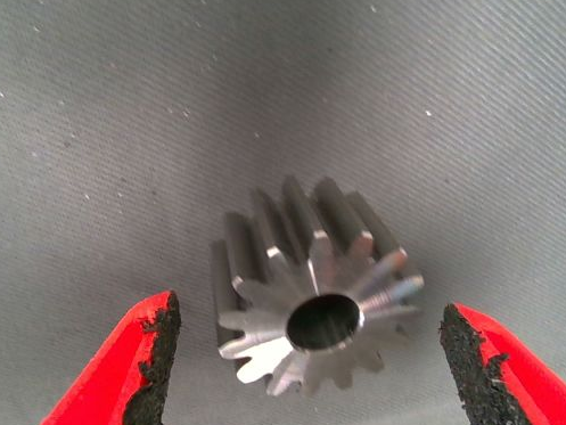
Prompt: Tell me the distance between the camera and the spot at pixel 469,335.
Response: Roughly 86 millimeters from the viewpoint.

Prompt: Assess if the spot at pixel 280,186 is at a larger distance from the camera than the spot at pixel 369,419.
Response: No.

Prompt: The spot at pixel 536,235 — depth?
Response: That's 121 millimeters.

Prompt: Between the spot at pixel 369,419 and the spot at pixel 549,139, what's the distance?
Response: Around 100 millimeters, point to point.

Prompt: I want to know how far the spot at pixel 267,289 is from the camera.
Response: Depth: 80 millimeters.

